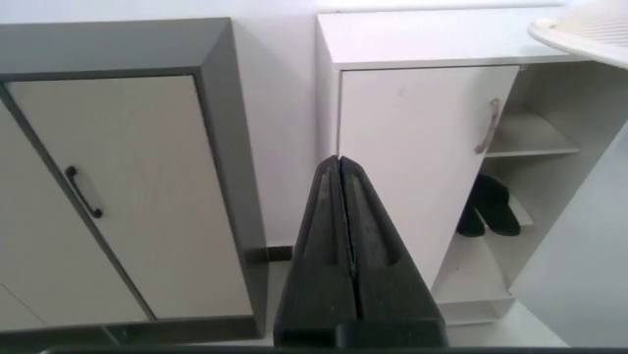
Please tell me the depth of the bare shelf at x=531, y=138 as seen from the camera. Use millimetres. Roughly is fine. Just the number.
685

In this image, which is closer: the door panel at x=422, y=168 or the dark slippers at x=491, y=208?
door panel

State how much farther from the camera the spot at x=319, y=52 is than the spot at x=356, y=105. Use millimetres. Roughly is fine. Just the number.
138

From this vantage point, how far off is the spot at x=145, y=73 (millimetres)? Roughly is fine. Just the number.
438

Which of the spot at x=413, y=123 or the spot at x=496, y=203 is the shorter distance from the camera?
spot at x=413, y=123

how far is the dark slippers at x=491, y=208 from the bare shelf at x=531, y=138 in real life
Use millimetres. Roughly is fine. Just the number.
202

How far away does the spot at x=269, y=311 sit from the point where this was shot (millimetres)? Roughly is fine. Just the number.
1017

